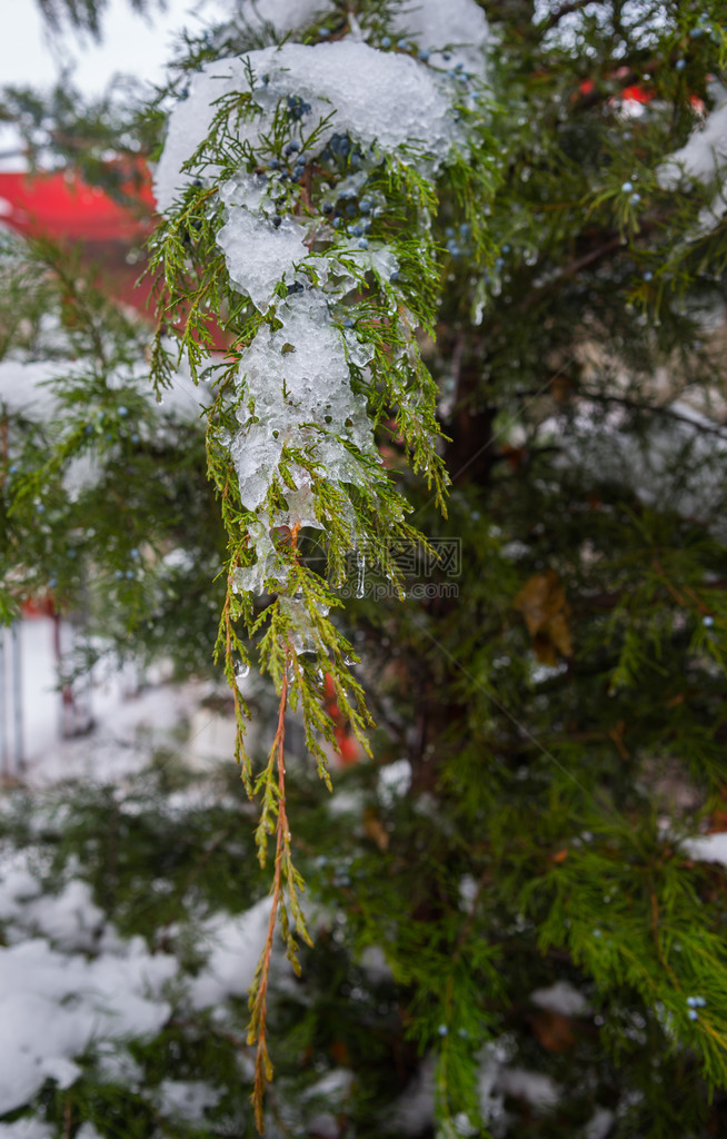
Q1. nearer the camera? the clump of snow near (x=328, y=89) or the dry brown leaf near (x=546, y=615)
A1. clump of snow

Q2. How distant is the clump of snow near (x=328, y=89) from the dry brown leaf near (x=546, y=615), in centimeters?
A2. 29.1

